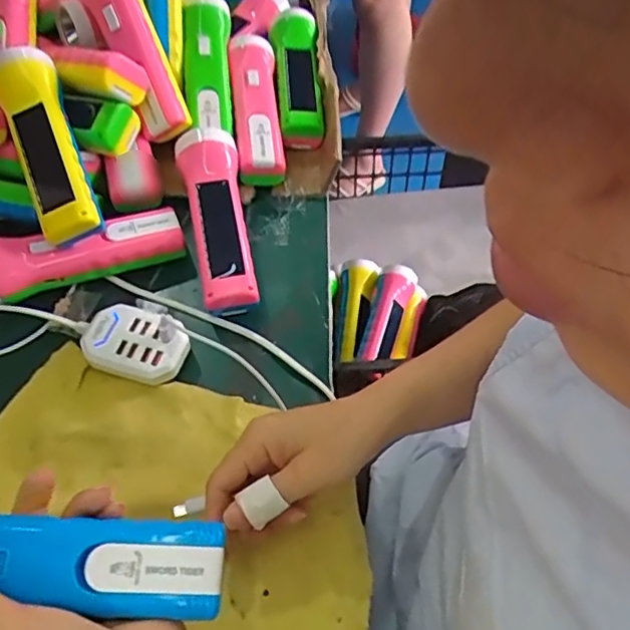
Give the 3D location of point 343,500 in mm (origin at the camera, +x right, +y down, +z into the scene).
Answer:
(19, 125, 412)

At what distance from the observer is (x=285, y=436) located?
364 mm

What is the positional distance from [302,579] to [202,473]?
99 millimetres

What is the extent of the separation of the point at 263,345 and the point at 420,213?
0.617 metres

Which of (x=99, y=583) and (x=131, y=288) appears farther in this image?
(x=131, y=288)

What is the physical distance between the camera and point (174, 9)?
0.549 metres

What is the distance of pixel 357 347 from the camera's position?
785 mm

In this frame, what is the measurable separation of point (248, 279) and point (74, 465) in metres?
0.180

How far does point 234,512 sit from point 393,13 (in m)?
1.170

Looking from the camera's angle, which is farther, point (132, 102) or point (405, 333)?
point (405, 333)

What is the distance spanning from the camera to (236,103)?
1.852ft

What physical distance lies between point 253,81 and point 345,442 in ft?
1.220

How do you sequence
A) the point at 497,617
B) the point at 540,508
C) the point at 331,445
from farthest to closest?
the point at 331,445
the point at 497,617
the point at 540,508

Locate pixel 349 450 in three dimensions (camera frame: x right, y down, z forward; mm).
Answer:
(21, 83, 370)

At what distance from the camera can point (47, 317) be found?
46.4cm

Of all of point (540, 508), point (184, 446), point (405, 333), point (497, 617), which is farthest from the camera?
point (405, 333)

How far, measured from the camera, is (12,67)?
482 mm

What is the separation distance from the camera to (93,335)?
0.449m

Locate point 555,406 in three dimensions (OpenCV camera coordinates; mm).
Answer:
(103, 39, 260)

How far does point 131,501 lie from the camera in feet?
1.334

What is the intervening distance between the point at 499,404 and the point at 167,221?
1.026 feet

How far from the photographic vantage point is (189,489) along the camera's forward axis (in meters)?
0.417
